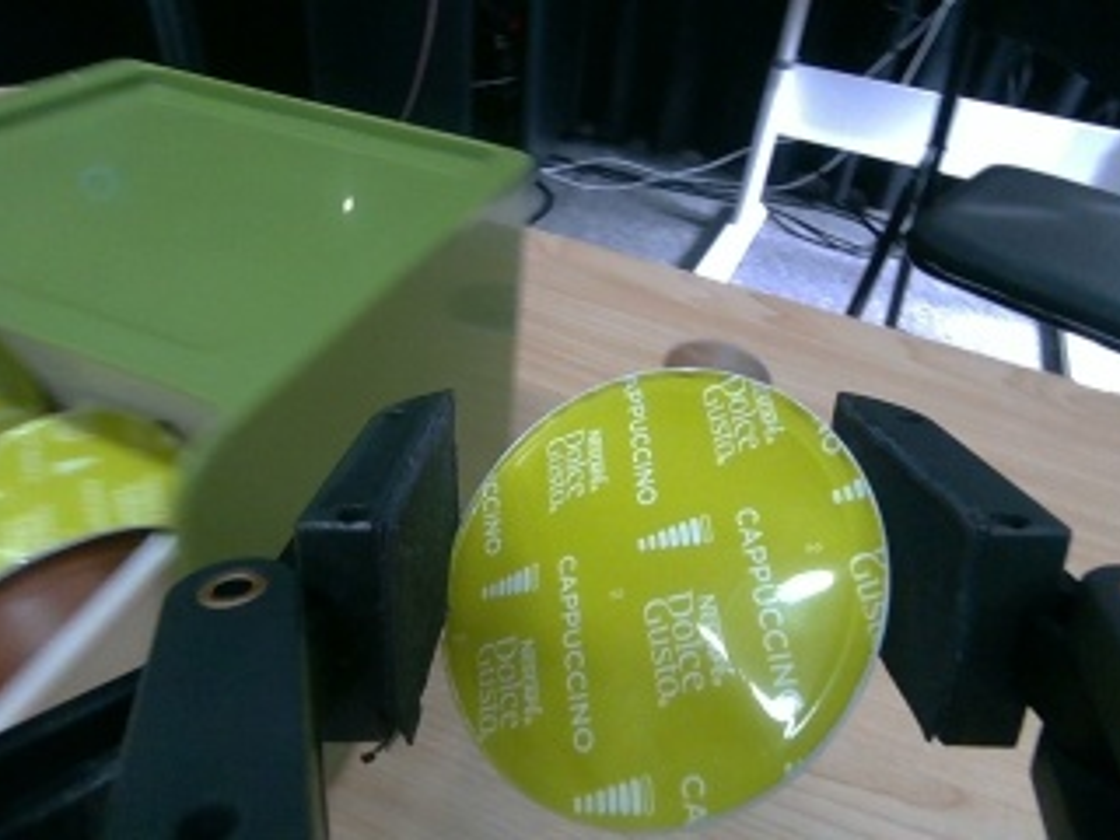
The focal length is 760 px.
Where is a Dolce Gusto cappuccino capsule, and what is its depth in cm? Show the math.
Pixel: (666, 586)
Edges: (449, 600), (887, 600)
Size in pixels = 887 - 449 = 438 px
Actual size ≈ 4.5 cm
Depth = focal length * actual size / size in pixels = 760 * 4.5 / 438 = 7.8 cm
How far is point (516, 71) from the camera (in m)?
1.65
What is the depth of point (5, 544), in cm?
15.9
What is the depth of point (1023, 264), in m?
0.85
